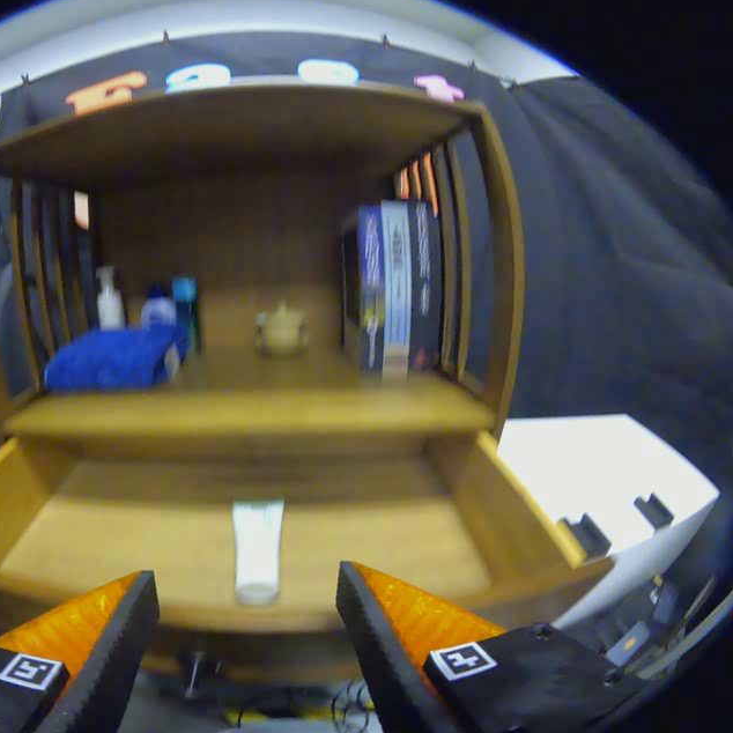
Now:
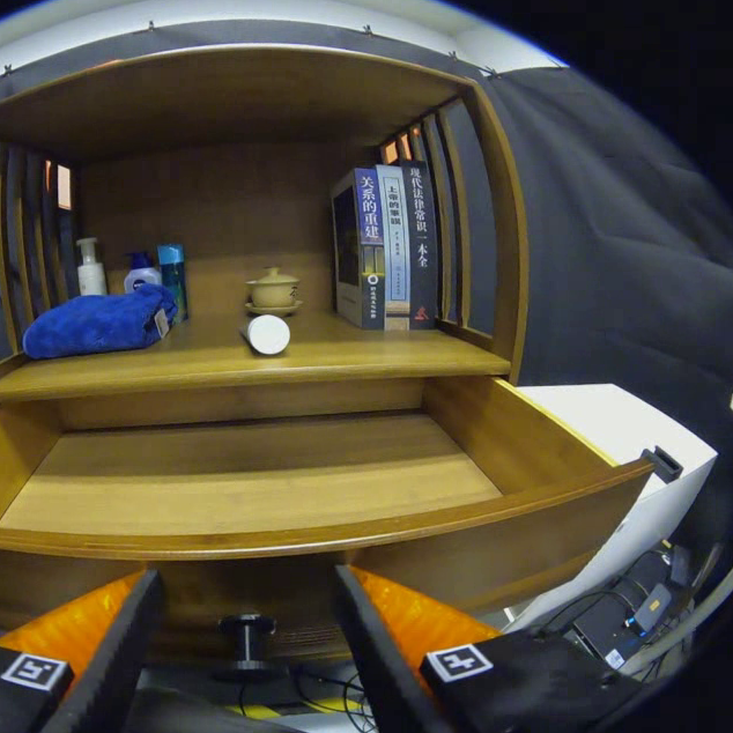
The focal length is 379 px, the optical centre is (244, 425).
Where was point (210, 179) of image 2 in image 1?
[224, 209]
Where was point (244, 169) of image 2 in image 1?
[257, 199]
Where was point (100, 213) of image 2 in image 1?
[117, 241]
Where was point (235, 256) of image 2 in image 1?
[248, 286]
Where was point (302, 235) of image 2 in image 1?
[313, 266]
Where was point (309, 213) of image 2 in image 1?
[320, 244]
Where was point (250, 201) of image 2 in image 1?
[262, 232]
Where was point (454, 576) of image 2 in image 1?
hidden
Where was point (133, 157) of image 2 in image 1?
[148, 184]
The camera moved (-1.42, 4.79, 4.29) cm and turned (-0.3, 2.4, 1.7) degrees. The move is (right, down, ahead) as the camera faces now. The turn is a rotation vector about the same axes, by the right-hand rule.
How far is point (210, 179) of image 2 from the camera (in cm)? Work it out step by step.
Same point in image 1: (224, 209)
Lens distortion: too large to triangulate
Depth by eye ≈ 52.1 cm
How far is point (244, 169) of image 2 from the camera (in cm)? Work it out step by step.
Same point in image 1: (257, 199)
Lens distortion: too large to triangulate
Depth by eye ≈ 51.0 cm
